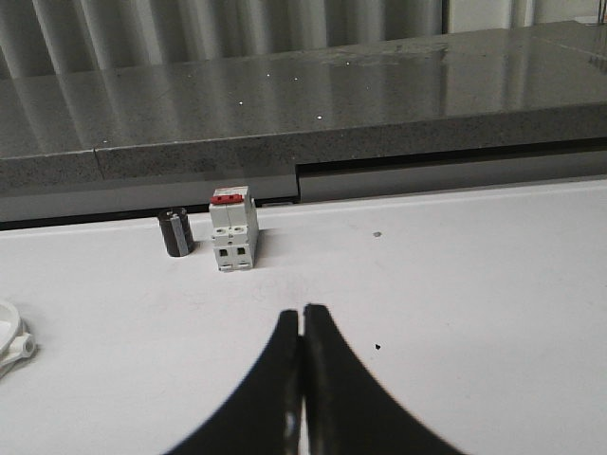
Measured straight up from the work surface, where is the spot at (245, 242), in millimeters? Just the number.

31

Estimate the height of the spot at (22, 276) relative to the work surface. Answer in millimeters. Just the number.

0

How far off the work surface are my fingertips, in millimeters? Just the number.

179

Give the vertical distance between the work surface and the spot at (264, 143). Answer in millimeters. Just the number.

87

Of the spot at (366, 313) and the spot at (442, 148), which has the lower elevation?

spot at (366, 313)

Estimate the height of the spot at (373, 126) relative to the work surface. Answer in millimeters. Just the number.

94

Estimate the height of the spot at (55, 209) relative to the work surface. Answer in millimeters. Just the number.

19

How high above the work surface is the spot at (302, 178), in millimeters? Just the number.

30

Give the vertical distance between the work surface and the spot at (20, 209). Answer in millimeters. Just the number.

23

